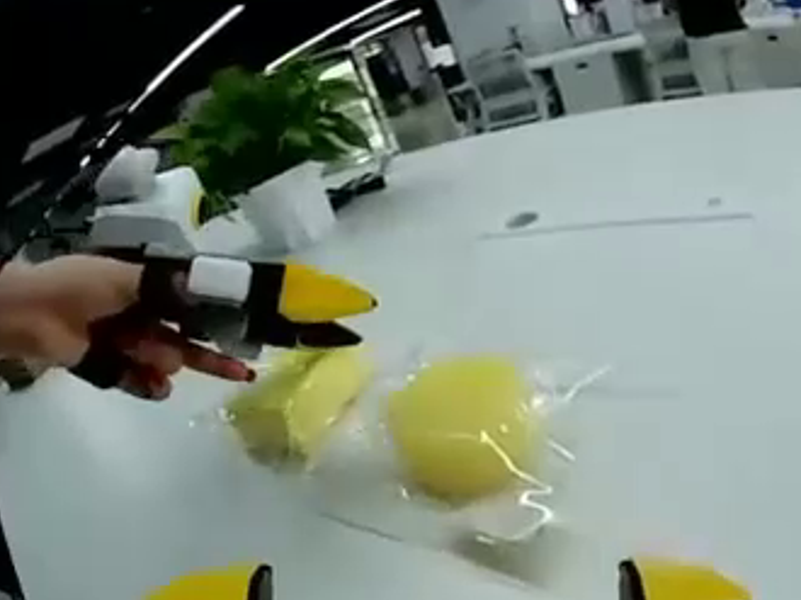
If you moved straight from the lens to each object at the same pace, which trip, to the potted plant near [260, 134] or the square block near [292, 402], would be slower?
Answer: the potted plant
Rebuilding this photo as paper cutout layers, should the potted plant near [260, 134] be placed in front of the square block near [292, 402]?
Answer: no
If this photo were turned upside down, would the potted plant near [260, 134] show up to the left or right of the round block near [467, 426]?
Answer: right
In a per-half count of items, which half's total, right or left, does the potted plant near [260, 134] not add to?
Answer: right
